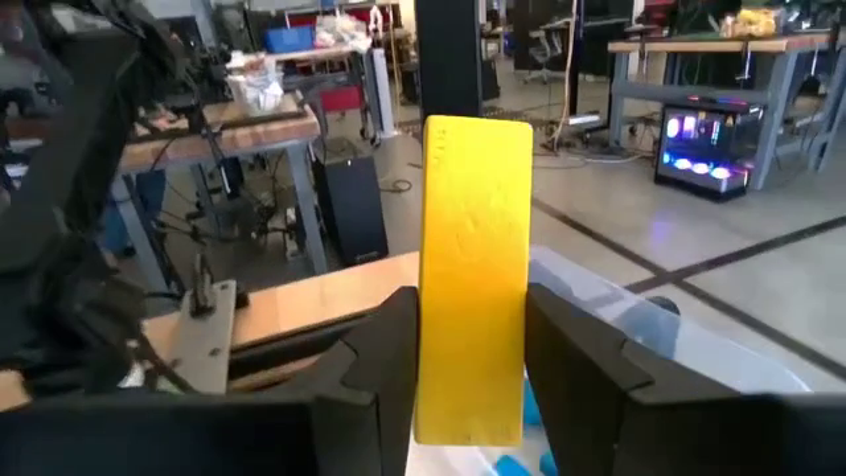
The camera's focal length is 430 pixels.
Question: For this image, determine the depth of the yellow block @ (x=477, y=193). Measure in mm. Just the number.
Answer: 99

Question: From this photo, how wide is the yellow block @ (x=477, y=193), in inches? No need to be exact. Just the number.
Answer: 1

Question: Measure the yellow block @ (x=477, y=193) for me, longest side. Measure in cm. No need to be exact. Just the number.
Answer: 8

